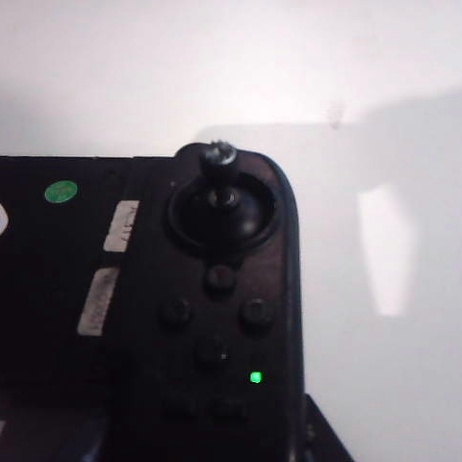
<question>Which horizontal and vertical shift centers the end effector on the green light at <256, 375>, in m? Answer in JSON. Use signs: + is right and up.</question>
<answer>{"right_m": 0.010, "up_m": 0.017}</answer>
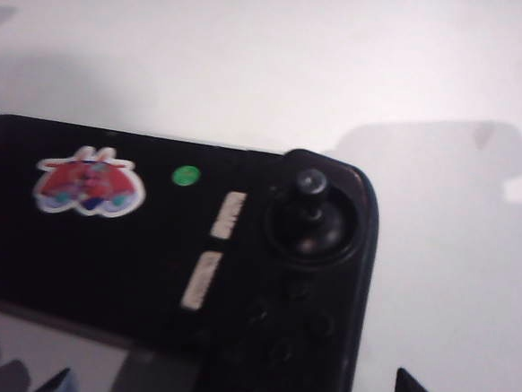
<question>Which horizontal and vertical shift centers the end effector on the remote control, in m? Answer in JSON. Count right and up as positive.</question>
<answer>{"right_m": -0.006, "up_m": 0.004}</answer>
